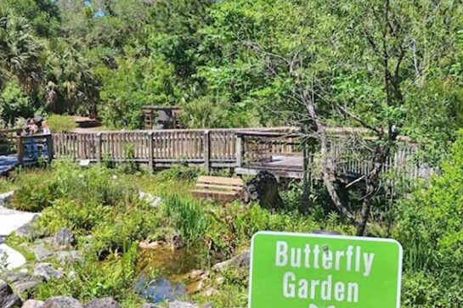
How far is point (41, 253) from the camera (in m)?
10.24
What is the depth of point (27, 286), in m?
8.10
